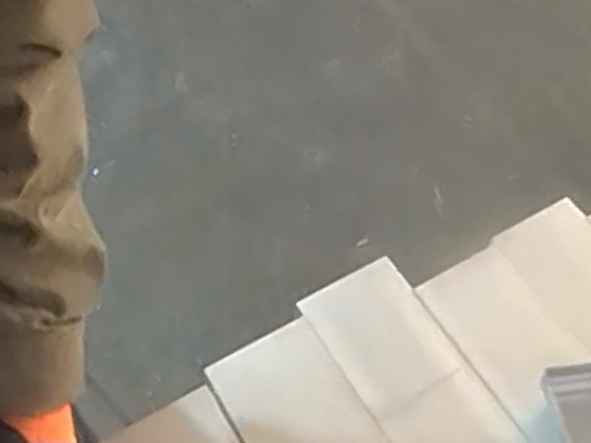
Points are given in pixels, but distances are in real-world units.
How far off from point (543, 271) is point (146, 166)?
3.500 feet

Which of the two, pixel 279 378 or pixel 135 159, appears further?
pixel 135 159

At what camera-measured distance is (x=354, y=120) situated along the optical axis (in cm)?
171.0

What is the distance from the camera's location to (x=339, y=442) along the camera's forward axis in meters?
0.640

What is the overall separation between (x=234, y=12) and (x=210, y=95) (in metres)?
0.269

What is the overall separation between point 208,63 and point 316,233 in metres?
0.492

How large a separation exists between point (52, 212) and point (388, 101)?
53.84 inches

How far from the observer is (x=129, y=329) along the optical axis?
57.29 inches

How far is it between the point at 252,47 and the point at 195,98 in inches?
7.72

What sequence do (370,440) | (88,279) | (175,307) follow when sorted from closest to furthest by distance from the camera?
(88,279) < (370,440) < (175,307)

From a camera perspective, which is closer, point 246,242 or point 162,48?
point 246,242

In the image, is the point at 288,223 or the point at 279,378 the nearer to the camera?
the point at 279,378

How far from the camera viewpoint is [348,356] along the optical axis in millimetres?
690

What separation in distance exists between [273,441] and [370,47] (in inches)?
53.46

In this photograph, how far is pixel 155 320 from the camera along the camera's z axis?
147.4cm

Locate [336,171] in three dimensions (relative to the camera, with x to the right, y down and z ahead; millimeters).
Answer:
(85, -103, 1628)

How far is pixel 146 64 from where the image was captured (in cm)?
176.6

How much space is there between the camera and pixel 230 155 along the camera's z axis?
5.444ft

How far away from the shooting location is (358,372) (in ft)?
2.237

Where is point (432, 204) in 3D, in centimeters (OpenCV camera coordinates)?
(27.2, -3.5, 157.3)

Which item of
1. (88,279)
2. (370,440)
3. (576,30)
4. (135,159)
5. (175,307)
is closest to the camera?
(88,279)

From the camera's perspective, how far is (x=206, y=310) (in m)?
1.490

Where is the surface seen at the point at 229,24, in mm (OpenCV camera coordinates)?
(-156, -465, 1848)
